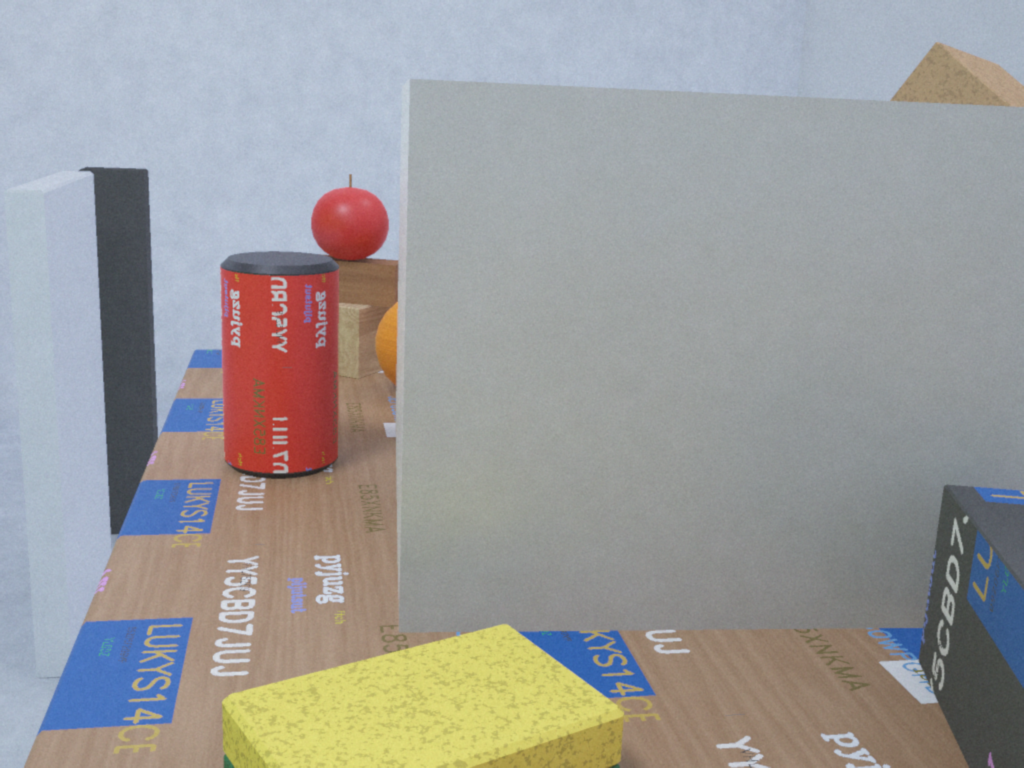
(1) how far apart the can at (280, 362) and the spot at (559, 201)
Solution: approximately 248 mm
(2) Estimate the distance from the camera to the can at (280, 362).
Solution: approximately 614 mm
(3) From the camera, how far is the spot at (585, 526)?
Solution: approximately 456 mm
(4) Estimate the camera's range to the spot at (242, 746).
Solution: approximately 340 mm
(5) The spot at (576, 70) is it farther from camera than the spot at (321, 700)? Reply YES or NO.
Solution: YES
(6) I want the one farther from the camera, the spot at (415, 40) or the spot at (559, 201).
Solution: the spot at (415, 40)
(7) Please report the distance between the lens and the spot at (217, 308).
Solution: approximately 3210 mm
